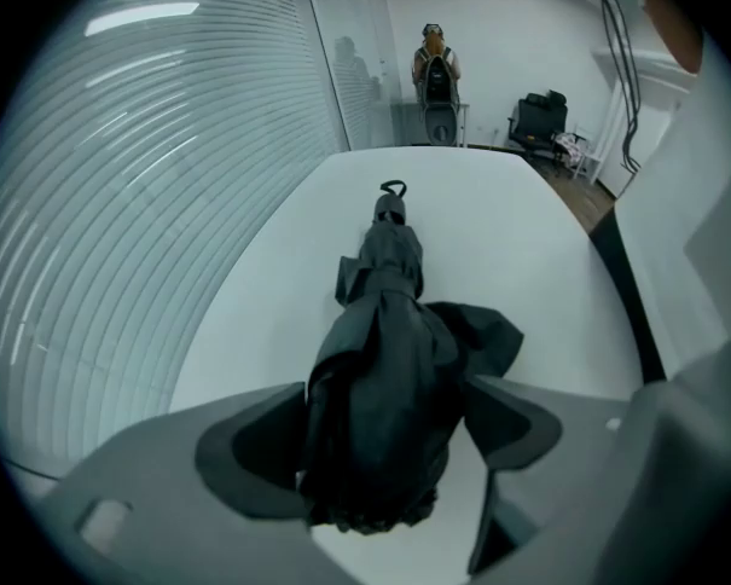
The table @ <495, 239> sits 22.6 centimeters from the camera.
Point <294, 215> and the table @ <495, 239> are 37.8 centimeters apart.
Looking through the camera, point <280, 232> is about 33.5 centimeters away.
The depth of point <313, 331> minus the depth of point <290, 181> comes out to -24.0 centimeters.
